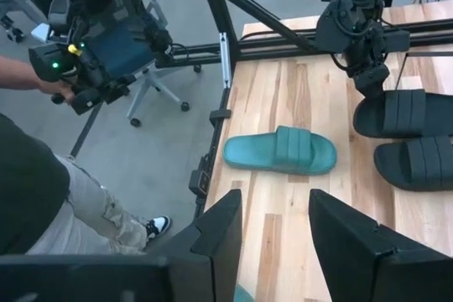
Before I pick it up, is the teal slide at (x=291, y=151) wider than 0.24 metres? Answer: no
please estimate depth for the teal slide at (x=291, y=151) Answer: Along the camera's viewing axis, the teal slide at (x=291, y=151) is 0.583 metres out.
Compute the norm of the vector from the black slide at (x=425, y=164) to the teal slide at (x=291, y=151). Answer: The distance separating the black slide at (x=425, y=164) and the teal slide at (x=291, y=151) is roughly 0.248 metres.
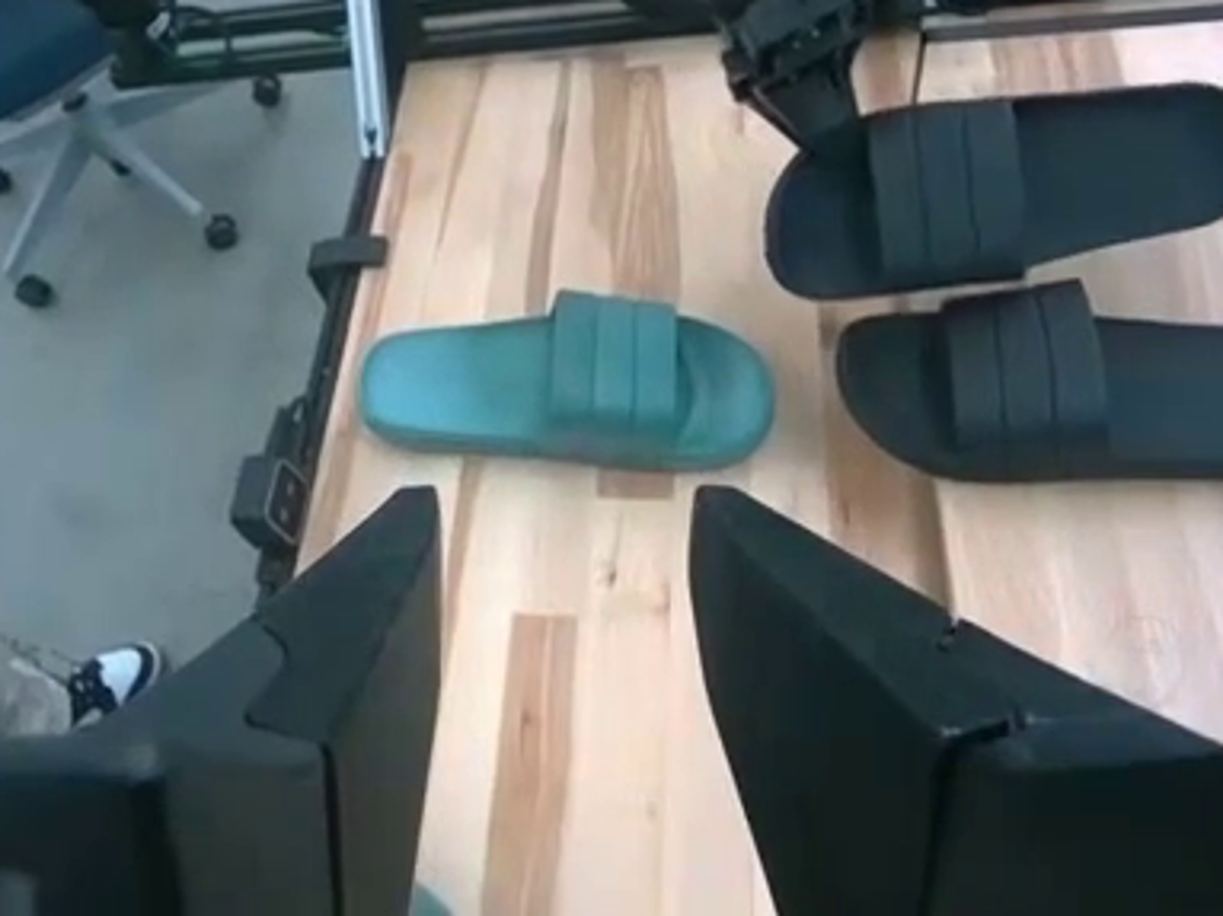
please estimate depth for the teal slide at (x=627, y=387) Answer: Along the camera's viewing axis, the teal slide at (x=627, y=387) is 0.602 metres out.
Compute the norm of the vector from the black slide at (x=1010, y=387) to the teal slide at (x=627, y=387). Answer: The distance separating the black slide at (x=1010, y=387) and the teal slide at (x=627, y=387) is roughly 0.200 metres.
